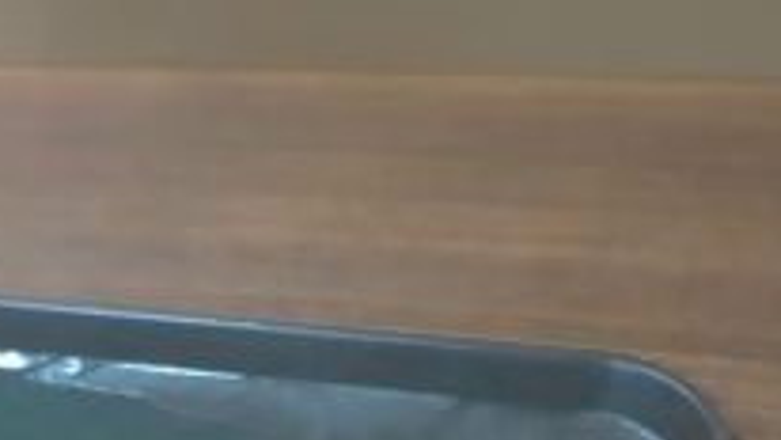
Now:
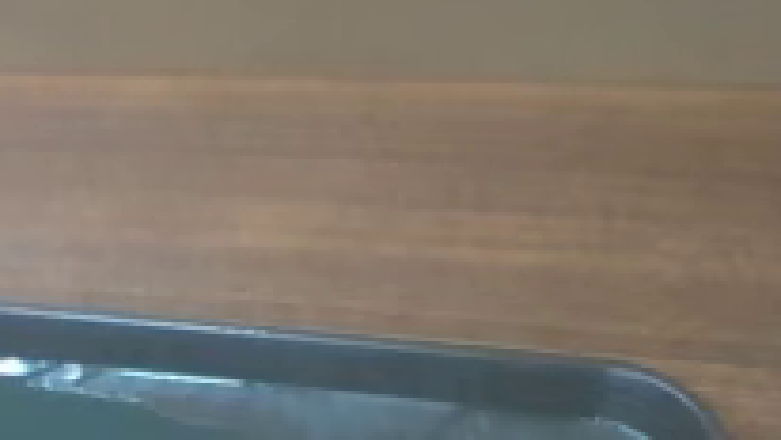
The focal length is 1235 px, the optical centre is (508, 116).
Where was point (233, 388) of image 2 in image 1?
[233, 382]
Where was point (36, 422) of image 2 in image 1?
[35, 416]
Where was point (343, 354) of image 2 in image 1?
[343, 348]
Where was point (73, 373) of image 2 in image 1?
[74, 367]
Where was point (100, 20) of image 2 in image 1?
[99, 13]
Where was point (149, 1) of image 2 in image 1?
out of view
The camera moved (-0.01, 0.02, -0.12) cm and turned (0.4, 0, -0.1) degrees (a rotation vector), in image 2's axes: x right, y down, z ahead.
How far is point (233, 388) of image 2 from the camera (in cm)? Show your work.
Same point in image 1: (233, 382)
Lens distortion: small
Without the rotation = (233, 382) rotated by (-0.4, 0, 0.1) degrees = (232, 391)
Parallax in y = 391 − 388 = 3 px, too small to triangulate
Depth by eye ≈ 42.7 cm
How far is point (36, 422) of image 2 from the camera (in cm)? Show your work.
Same point in image 1: (35, 416)
Lens distortion: small
Without the rotation = (35, 416) rotated by (-0.4, 0, 0.1) degrees = (34, 424)
Parallax in x = 34 − 36 = -2 px, too small to triangulate
Depth by eye ≈ 41.8 cm
